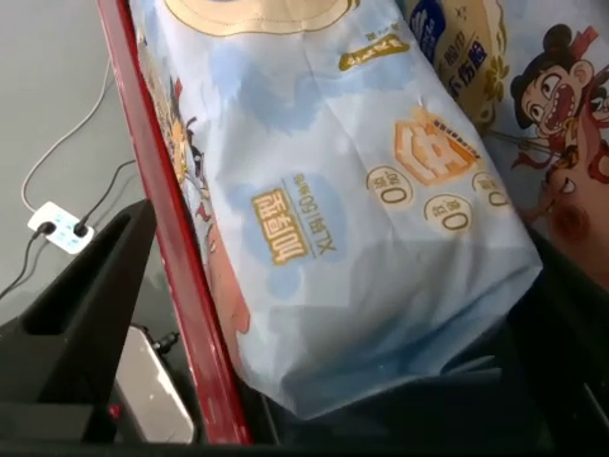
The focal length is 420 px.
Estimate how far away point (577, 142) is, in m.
0.130
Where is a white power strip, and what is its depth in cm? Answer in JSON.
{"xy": [66, 240], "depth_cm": 115.6}
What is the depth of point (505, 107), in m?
0.153
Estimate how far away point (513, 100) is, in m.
0.149
